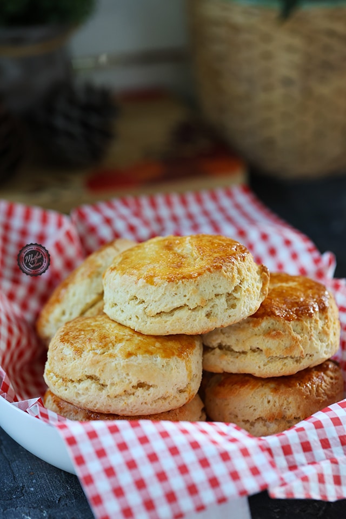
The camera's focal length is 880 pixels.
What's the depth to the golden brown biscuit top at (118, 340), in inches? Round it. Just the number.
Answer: 14
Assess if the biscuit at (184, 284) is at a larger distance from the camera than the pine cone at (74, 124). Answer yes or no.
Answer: no
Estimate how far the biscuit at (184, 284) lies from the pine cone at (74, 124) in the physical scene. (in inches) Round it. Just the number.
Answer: 10
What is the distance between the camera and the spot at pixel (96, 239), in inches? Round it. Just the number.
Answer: 19
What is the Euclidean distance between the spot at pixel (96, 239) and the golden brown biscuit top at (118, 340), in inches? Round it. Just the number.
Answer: 5
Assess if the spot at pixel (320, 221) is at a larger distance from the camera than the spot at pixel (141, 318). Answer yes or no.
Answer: yes
